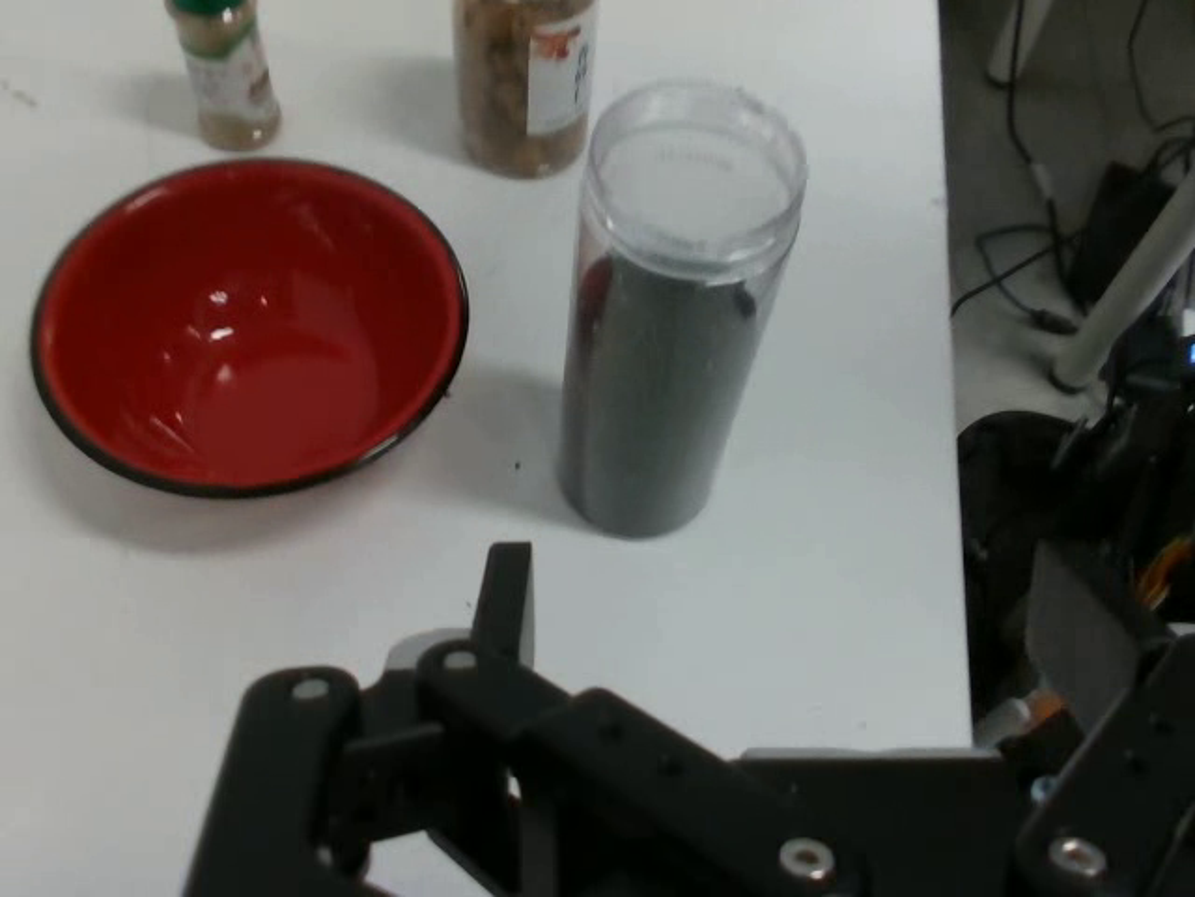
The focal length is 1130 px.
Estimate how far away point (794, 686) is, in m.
0.420
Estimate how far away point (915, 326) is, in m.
0.513
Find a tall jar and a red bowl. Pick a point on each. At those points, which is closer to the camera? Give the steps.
Tall jar: pixel (674, 318), depth ~ 32.4 cm
Red bowl: pixel (245, 326), depth ~ 47.7 cm
Depths: 32.4 < 47.7
Answer: tall jar
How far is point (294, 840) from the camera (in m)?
0.103
